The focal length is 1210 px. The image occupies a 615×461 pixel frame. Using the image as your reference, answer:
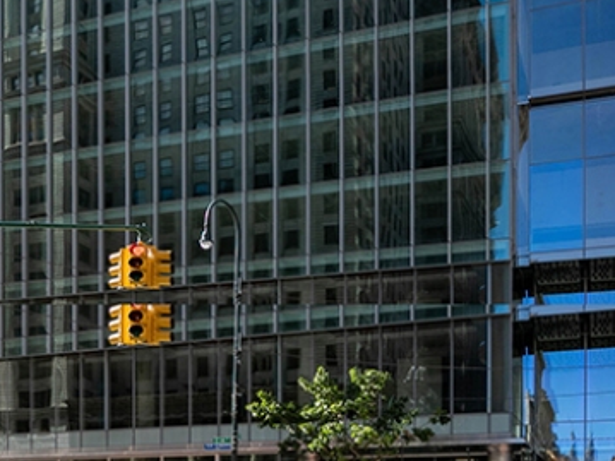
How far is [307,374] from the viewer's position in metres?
48.7

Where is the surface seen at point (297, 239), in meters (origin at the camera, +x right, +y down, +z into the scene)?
(-0.43, 0.35, 49.67)

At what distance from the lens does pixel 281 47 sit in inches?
1993

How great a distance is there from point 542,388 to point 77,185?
2219 cm

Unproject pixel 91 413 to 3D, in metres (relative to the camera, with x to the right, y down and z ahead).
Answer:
(-9.58, 8.13, 53.59)

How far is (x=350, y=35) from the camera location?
162 feet

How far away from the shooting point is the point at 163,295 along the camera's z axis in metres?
52.4

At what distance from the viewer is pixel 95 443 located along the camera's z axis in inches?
2096

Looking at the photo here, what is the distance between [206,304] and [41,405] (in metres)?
9.87

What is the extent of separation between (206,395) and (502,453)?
12.7 meters

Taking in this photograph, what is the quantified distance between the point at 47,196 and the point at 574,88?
2407 centimetres

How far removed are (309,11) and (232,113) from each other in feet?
17.9

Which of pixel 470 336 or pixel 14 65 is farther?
pixel 14 65

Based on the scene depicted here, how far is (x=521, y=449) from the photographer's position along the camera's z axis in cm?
4642

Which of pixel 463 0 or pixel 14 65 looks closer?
pixel 463 0

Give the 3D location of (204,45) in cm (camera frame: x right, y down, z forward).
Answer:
(-445, -800, 5236)

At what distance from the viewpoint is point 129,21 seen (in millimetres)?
54111

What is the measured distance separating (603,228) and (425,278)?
694cm

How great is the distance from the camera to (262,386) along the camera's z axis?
49.9 m

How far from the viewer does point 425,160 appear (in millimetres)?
47808

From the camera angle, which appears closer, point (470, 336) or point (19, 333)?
point (470, 336)
